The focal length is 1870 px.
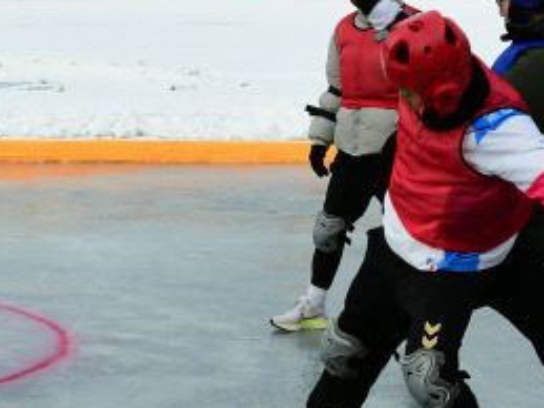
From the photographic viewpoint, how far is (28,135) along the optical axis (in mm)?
16359

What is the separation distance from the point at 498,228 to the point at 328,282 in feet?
10.9

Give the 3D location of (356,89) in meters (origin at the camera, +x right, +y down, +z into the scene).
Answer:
(0.36, -0.49, 7.95)

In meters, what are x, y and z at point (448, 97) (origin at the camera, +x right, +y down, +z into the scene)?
(0.46, -0.28, 4.83)

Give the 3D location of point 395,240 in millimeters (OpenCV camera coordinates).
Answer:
(348, 104, 5250)

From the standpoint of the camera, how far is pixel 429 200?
510 cm

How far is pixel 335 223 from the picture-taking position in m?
8.10

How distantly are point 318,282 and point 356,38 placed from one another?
115cm

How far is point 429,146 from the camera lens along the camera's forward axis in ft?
16.5

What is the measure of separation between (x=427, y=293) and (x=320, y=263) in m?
3.24

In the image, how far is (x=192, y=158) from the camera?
1586 centimetres

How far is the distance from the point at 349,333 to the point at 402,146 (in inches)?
25.8

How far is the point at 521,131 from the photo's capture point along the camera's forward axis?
15.9ft

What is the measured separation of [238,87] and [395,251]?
16.6 meters

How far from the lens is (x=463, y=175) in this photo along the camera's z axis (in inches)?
198

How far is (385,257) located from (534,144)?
0.71 m

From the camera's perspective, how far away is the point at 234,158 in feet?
52.1

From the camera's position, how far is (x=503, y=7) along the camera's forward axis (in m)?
5.46
